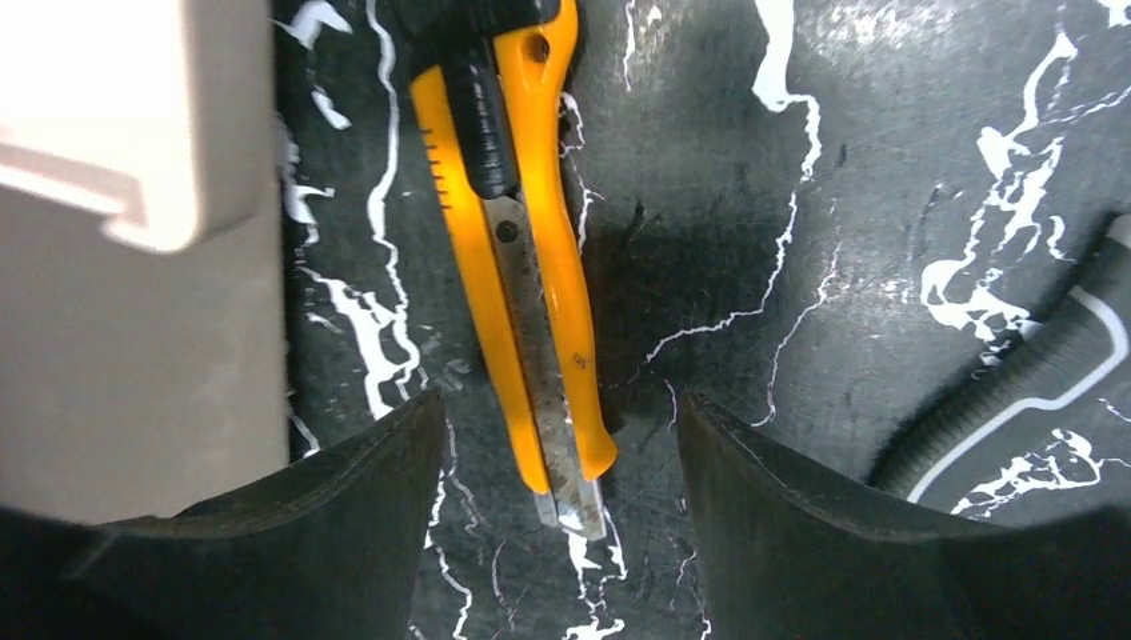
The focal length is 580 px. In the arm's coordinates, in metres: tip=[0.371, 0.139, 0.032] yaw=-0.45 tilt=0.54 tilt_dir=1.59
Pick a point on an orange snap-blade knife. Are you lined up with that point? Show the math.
Orange snap-blade knife: at (492, 46)
Where the gripper would land: (540, 387)
Error right in the image ≈ -0.007 m
Error up in the image ≈ 0.081 m
Image right, in the arm's axes = (cos(yaw), sin(yaw)) = (cos(-0.45), sin(-0.45)) = (0.900, -0.435)
Image up, in the arm's axes = (-sin(yaw), cos(yaw)) = (0.435, 0.900)
Move = error right × image right + error up × image up = -0.007 × (0.900, -0.435) + 0.081 × (0.435, 0.900) = (0.029, 0.076) m
New position = tip + move = (0.371, 0.139) + (0.029, 0.076) = (0.400, 0.215) m
Length of the move = √(0.029² + 0.076²) = 0.081 m
Lined up (within 0.02 m)? 0.081 ≥ 0.02, so no
